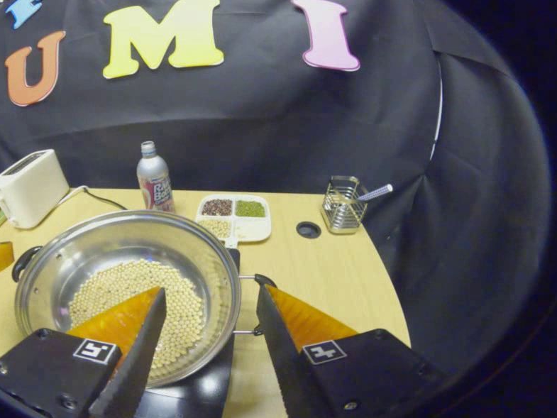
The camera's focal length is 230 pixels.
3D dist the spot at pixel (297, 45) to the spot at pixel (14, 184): 82cm
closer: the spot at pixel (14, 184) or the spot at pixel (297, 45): The spot at pixel (14, 184)
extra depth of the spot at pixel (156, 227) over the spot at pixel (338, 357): 20cm
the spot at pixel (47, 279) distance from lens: 16cm
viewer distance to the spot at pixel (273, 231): 46cm
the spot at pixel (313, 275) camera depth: 38cm
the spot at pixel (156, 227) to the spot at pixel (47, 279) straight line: 18cm
